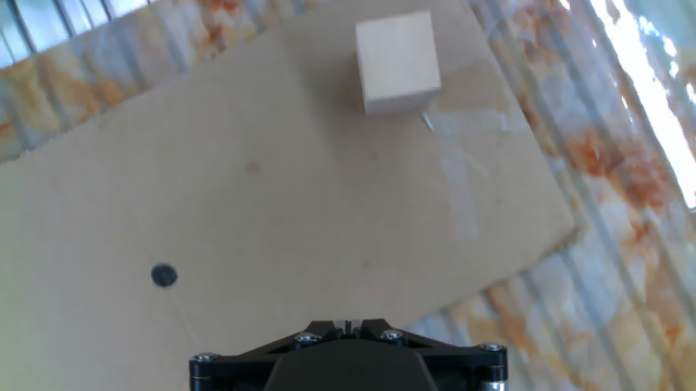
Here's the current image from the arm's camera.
### From where this photo was taken, how far away is pixel (311, 212)? No need to be exact. Write numbers in words.
Forty-four centimetres

### How much distance separates the camera from pixel (496, 29)? No need to be exact. Write numbers in words.
Forty-five centimetres

### Can you tell how far pixel (601, 231) is from the camera? No need to be exact. Write numbers in words.
Forty-five centimetres

### What is the depth value of pixel (439, 33)? No need to be exact. Write numbers in words.
Forty-five centimetres

### What distance is there between pixel (311, 212) and pixel (496, 29)? No need to be exact. Write numbers in words.
Twenty-four centimetres

### Length of the straight line joining pixel (601, 231) and pixel (525, 257)? No need to be exact. Write numbers in words.
Seven centimetres

### Guess how far pixel (525, 257) is from the lens. No need to be exact. Write numbers in words.
Forty-four centimetres

